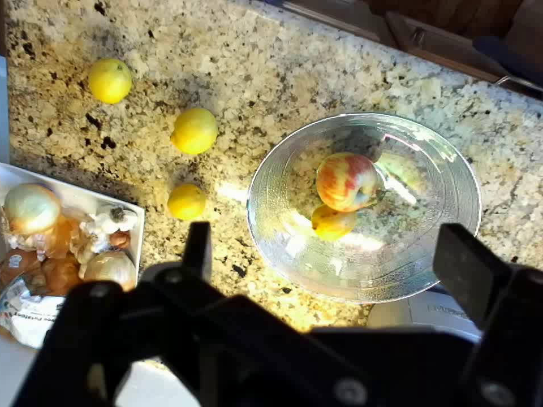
For my lab report, what is the width of the yellow-green fruit at pixel column 196, row 128? Answer in centimetres. Return JSON.
Answer:
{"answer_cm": 6.0}
I'd like to know the width of the bowl at pixel column 370, row 267. Answer in centimetres. Return JSON.
Answer:
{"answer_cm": 29.3}
How wide is the red-and-yellow apple at pixel column 349, row 184 from the gripper's point of view? Answer in centimetres. Return JSON.
Answer:
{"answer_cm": 8.2}
How far is the red-and-yellow apple at pixel column 349, row 184 from the bowl at pixel column 370, row 267? Answer in centimetres. Return JSON.
Answer:
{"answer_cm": 18.4}
Please give distance of the yellow-green fruit at pixel column 196, row 128 from the smaller lemon at pixel column 111, row 77. Answer in centimetres. Return JSON.
Answer:
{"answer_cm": 13.4}
To grasp the smaller lemon at pixel column 111, row 77, what opening width is needed? Answer in centimetres. Return JSON.
Answer:
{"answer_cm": 5.8}
